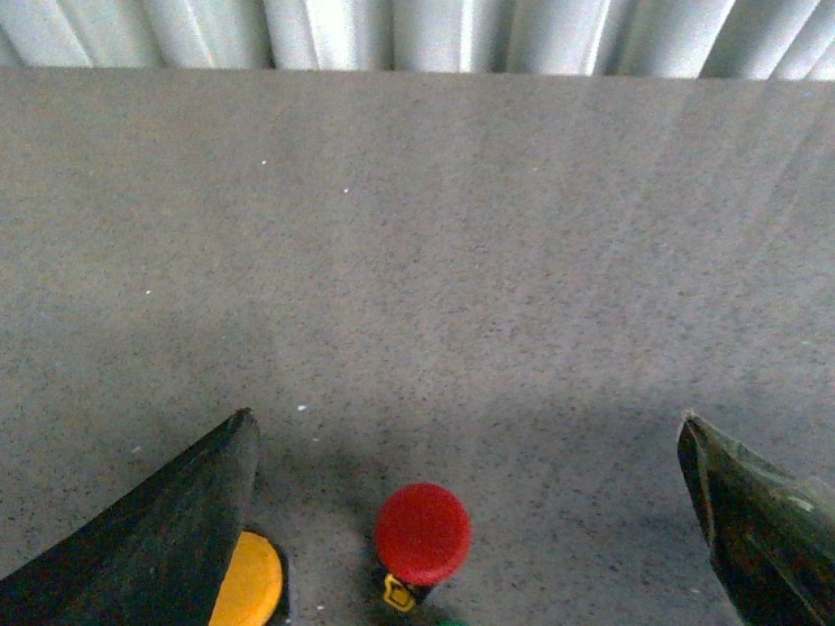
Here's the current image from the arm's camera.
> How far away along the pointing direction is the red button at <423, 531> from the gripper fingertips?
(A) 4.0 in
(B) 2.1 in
B
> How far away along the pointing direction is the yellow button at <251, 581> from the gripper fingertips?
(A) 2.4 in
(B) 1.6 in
B
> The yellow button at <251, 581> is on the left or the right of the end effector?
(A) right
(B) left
B
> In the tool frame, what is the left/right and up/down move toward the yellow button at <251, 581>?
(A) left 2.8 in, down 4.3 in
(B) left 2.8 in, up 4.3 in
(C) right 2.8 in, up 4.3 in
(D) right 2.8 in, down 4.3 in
A
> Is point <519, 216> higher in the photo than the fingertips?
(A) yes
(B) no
A
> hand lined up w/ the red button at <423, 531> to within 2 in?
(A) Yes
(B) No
B
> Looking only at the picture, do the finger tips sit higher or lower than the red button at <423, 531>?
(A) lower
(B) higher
B
